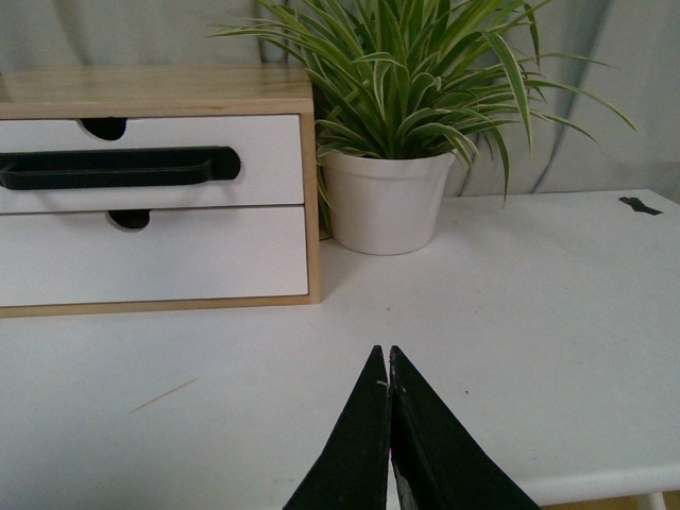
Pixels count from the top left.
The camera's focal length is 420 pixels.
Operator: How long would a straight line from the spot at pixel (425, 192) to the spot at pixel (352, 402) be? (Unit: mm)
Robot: 442 mm.
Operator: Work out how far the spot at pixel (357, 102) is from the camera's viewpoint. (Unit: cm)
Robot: 49.1 cm.
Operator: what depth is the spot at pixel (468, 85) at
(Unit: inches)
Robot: 18.9 in.
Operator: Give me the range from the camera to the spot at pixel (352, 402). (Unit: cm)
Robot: 7.8 cm.
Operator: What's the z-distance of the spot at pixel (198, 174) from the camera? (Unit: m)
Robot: 0.332 m.
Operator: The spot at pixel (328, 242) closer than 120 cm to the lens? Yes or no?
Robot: Yes.
